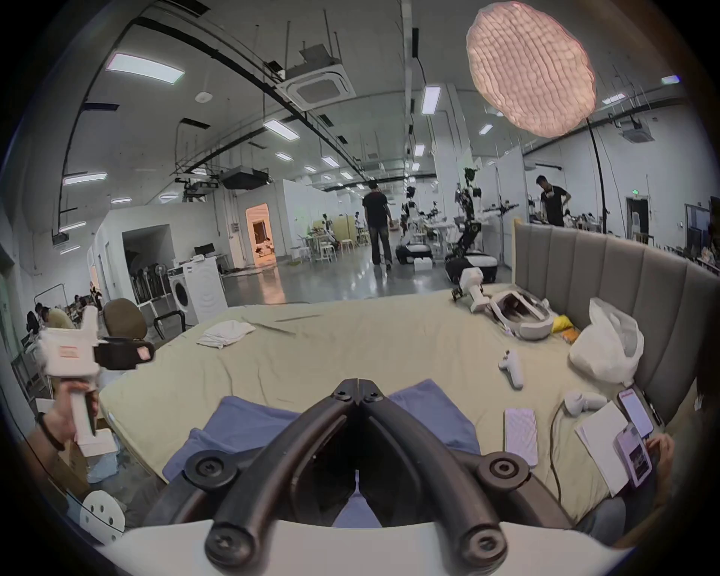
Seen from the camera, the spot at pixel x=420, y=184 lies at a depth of 7.17 m.
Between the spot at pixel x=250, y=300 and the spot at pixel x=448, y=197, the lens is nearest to the spot at pixel x=250, y=300.
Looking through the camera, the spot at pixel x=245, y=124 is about 4.94 m away.
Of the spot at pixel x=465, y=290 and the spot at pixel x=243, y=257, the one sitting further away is the spot at pixel x=243, y=257.
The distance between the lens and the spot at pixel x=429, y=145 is 5.98 m.
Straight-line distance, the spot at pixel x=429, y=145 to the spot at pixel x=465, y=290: 7.30 m.
